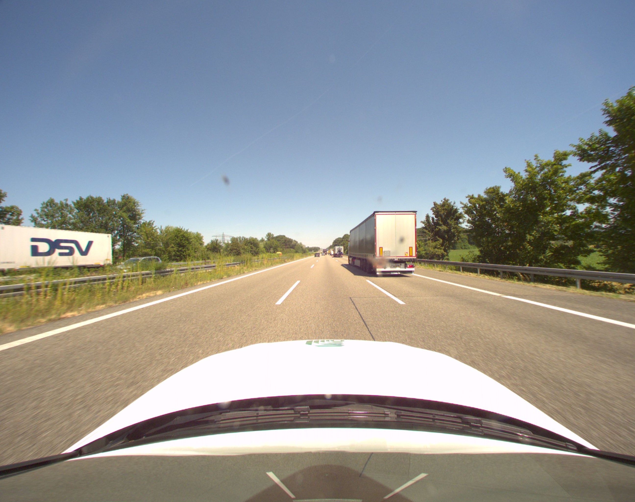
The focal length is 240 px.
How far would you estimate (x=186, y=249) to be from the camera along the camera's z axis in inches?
2033

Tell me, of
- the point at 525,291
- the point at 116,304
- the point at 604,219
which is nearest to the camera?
the point at 116,304

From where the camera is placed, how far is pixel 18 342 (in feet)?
13.8

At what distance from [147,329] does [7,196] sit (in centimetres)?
3068

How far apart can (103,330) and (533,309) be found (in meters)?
10.1

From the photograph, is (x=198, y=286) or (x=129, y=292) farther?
(x=198, y=286)

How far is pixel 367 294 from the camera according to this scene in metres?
8.73

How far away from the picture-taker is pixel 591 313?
5.74m

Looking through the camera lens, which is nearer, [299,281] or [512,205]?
[299,281]

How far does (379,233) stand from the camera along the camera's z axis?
42.8ft

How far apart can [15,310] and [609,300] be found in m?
16.5

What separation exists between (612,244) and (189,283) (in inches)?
785

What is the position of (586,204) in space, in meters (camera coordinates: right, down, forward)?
(16.49, -2.78, 14.79)

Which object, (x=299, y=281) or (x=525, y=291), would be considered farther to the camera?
(x=299, y=281)

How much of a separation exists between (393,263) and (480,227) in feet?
32.2

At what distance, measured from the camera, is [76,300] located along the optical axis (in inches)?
276

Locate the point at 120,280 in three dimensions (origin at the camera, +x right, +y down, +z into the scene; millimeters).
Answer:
(-7645, 1165, 9013)

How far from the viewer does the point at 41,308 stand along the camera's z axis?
20.2 feet

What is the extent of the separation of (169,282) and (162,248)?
41049 mm

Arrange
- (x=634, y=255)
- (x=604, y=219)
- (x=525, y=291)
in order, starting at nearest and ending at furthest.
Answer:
(x=525, y=291)
(x=634, y=255)
(x=604, y=219)

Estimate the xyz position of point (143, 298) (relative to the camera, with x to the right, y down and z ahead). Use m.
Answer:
(-6.43, 1.73, 8.54)

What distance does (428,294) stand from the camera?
8.46 m

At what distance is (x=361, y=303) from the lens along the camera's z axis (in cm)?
718
